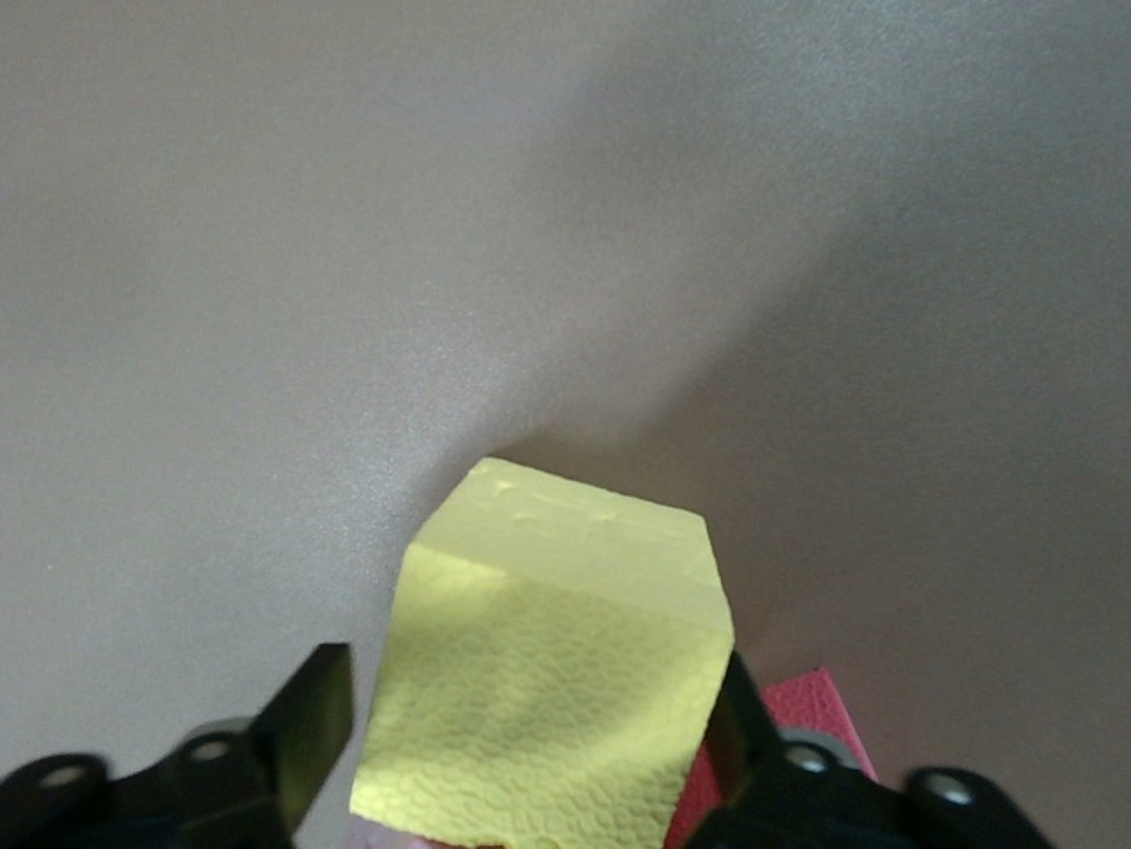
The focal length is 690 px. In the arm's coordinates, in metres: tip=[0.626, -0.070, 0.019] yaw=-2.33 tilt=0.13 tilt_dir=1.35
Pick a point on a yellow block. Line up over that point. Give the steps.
Yellow block: at (546, 681)
Going straight down, the gripper lands at: (528, 691)
Gap right in the image ≈ 0.011 m
Gap up in the image ≈ 0.024 m
Image right, in the arm's axes = (cos(yaw), sin(yaw)) = (cos(-2.33), sin(-2.33)) = (-0.688, -0.725)
Image up, in the arm's axes = (-sin(yaw), cos(yaw)) = (0.725, -0.688)
Move = gap right × image right + gap up × image up = 0.011 × (-0.688, -0.725) + 0.024 × (0.725, -0.688) = (0.010, -0.024) m
Goal = tip + move = (0.626, -0.070) + (0.010, -0.024) = (0.636, -0.094) m
Length of the move = √(0.010² + (-0.024)²) = 0.026 m
Lined up before moving (within 0.02 m)? 0.026 ≥ 0.02, so no
